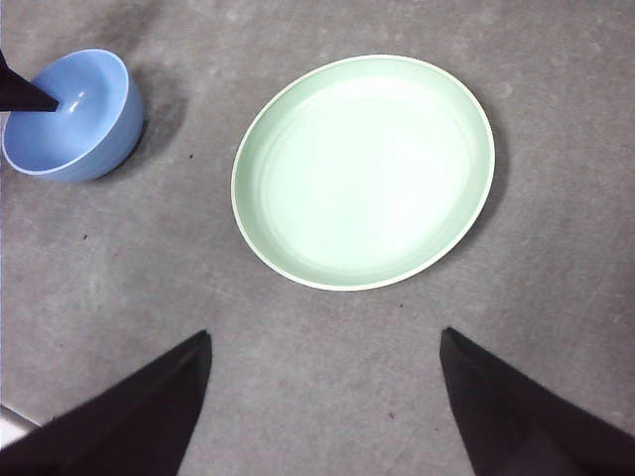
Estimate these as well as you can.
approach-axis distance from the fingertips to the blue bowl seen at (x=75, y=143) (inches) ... 13.7
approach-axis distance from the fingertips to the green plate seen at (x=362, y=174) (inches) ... 9.6
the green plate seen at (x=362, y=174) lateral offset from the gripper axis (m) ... right: 0.029
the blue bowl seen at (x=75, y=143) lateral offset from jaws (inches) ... left: 9.8
